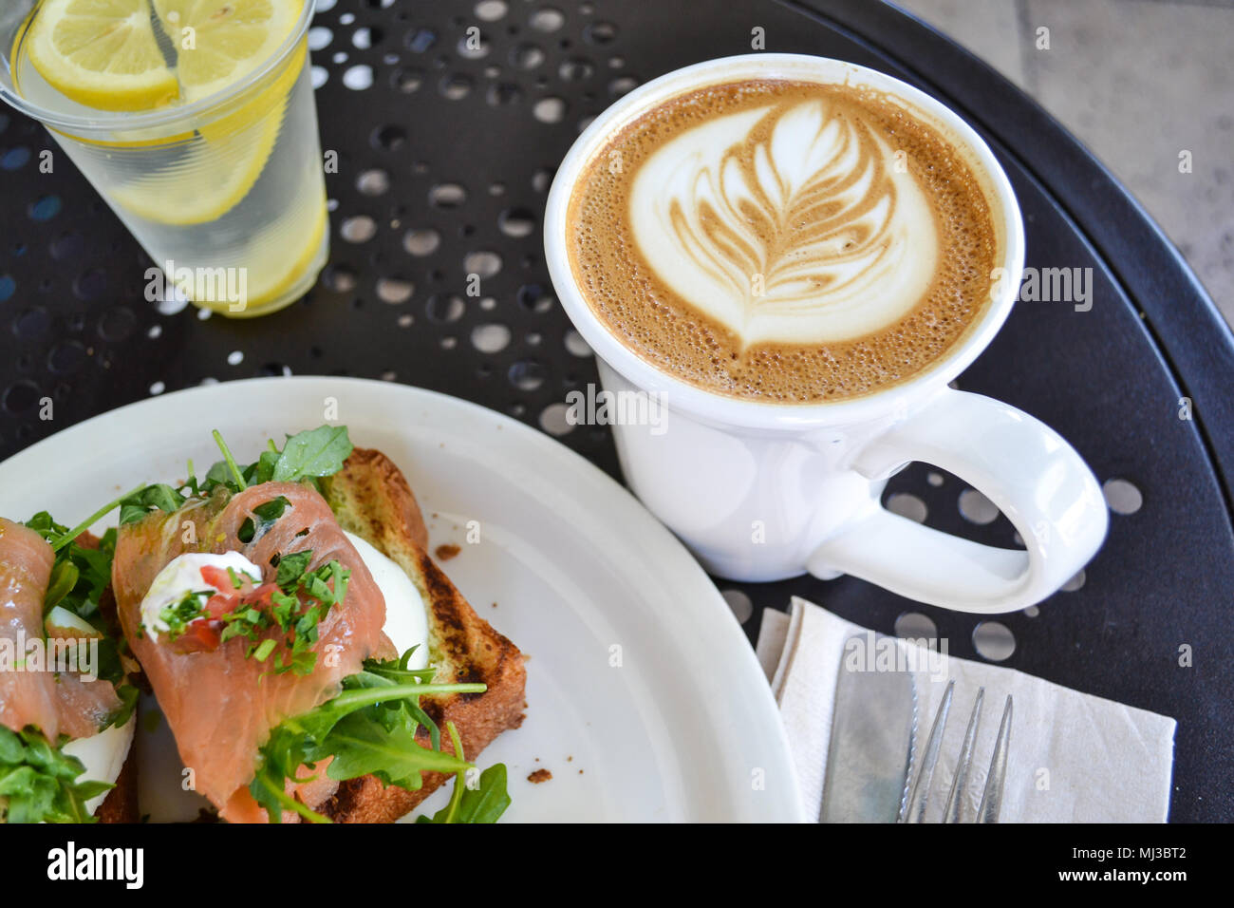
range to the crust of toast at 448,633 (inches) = 14.1
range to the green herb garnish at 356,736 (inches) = 12.6
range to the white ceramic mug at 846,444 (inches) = 12.4
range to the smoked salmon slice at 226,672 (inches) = 12.6
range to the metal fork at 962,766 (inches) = 13.2
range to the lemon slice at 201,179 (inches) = 14.5
